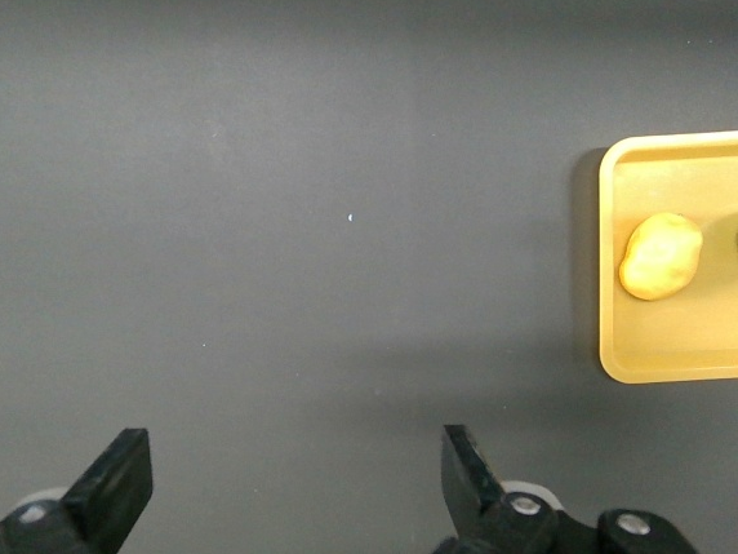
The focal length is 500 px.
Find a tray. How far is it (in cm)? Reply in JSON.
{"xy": [679, 336], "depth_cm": 55.5}
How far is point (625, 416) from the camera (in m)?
0.570
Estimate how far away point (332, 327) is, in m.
0.562
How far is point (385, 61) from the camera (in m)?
0.534
